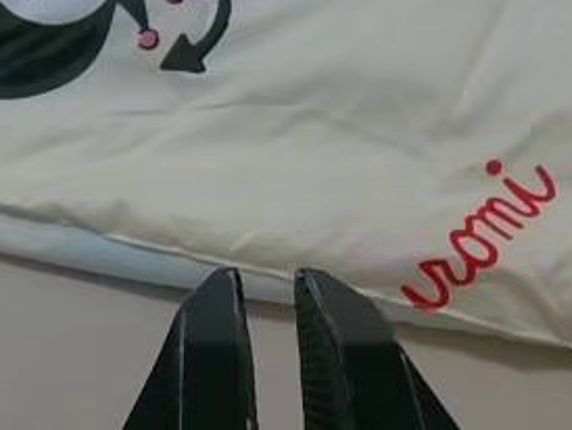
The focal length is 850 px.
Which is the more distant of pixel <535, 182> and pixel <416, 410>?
Comparing pixel <416, 410> and pixel <535, 182>, the more distant object is pixel <535, 182>.
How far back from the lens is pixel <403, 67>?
Measured from the camera, pixel <403, 67> is 41 centimeters away.
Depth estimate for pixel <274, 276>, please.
The z-distance from the camera to pixel <274, 276> is 38 centimeters.
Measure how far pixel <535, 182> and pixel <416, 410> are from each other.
The segment joining pixel <535, 182> and pixel <416, 410> has a length of 32 centimeters.
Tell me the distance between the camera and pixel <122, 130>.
The depth at pixel <122, 130> is 40 centimeters.
